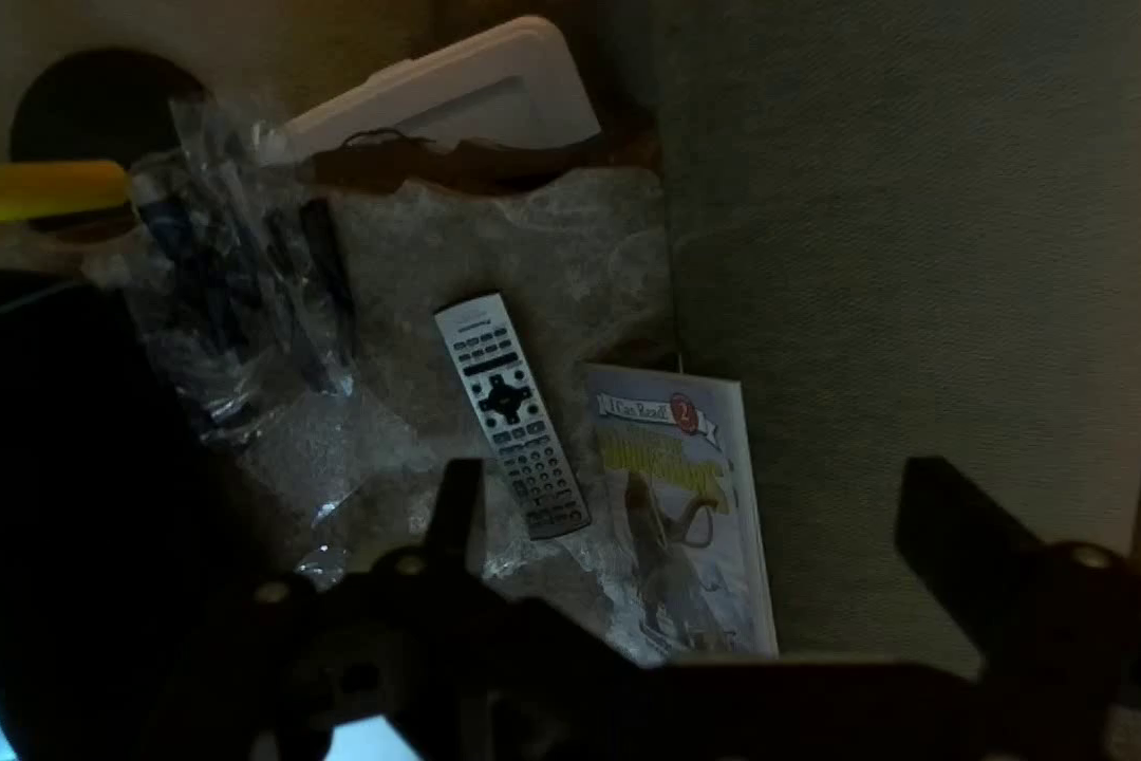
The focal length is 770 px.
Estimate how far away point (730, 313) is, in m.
0.423
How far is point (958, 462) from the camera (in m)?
0.397
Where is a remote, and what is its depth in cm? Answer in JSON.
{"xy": [478, 331], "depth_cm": 52.7}
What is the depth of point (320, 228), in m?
0.530
